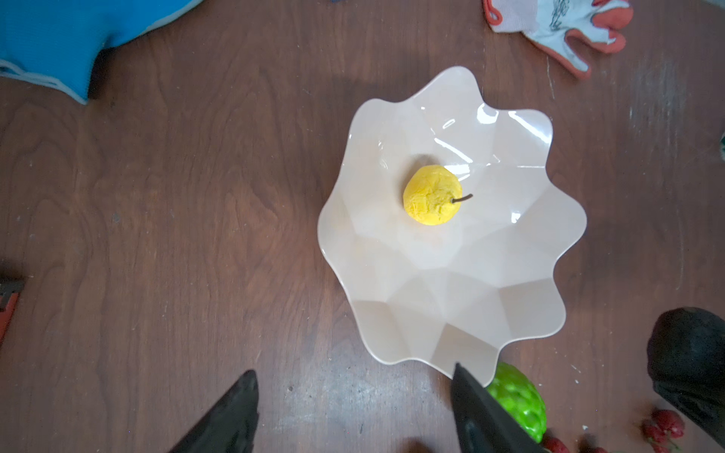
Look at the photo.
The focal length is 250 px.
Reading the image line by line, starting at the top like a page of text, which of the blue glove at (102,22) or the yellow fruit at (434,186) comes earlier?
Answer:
the blue glove
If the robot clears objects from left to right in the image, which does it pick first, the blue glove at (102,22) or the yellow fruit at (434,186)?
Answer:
the blue glove
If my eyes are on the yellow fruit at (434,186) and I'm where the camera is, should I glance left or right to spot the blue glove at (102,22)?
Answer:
left
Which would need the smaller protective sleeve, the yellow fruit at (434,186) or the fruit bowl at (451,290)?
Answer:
the yellow fruit
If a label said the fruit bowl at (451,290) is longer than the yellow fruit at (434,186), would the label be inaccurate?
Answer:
no
